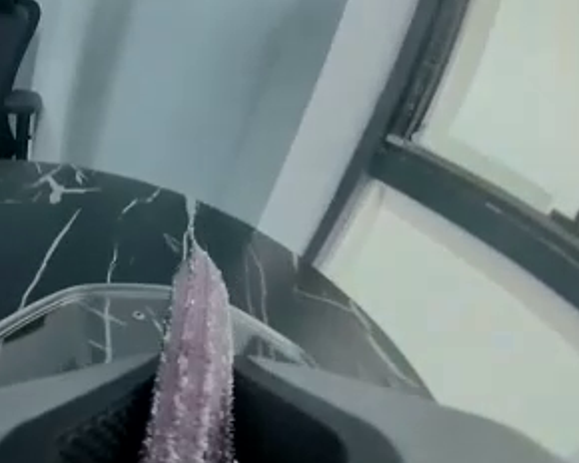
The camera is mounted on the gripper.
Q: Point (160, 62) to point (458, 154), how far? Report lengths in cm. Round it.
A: About 73cm.
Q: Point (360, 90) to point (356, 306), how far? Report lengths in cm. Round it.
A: About 37cm.
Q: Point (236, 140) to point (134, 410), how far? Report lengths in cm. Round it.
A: About 51cm.
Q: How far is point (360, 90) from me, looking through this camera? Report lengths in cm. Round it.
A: About 53cm.
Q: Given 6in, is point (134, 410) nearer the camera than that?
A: yep
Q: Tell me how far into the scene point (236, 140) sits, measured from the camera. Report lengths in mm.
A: Roughly 525mm from the viewpoint.
